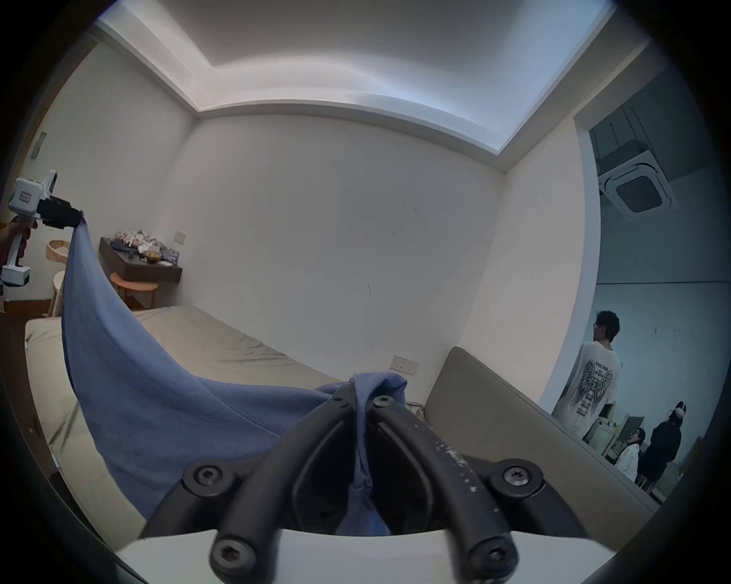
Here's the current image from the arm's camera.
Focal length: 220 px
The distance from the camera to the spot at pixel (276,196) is 140 centimetres.
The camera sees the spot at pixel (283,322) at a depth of 141 centimetres.
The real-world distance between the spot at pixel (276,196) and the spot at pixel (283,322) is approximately 92 centimetres.
